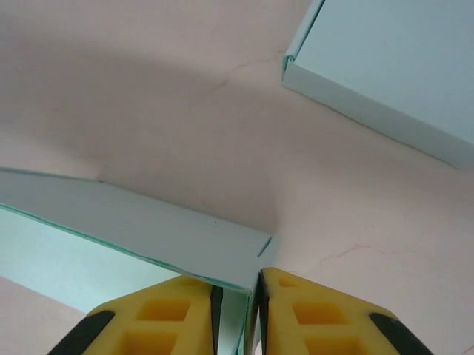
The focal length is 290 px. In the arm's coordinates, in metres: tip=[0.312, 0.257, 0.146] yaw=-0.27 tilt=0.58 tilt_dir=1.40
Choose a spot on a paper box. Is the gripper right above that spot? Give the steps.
Paper box: at (389, 63)
Spot straight below the gripper: (239, 281)
Error right in the image ≈ 0.091 m
Error up in the image ≈ 0.117 m
Image right, in the arm's axes = (cos(yaw), sin(yaw)) = (cos(-0.27), sin(-0.27)) = (0.964, -0.267)
Image up, in the arm's axes = (-sin(yaw), cos(yaw)) = (0.267, 0.964)
Move = error right × image right + error up × image up = 0.091 × (0.964, -0.267) + 0.117 × (0.267, 0.964) = (0.119, 0.088) m
Goal = tip + move = (0.312, 0.257) + (0.119, 0.088) = (0.431, 0.345) m
Distance to move = √(0.119² + 0.088²) = 0.148 m
Lined up (within 0.02 m)? 0.148 ≥ 0.02, so no
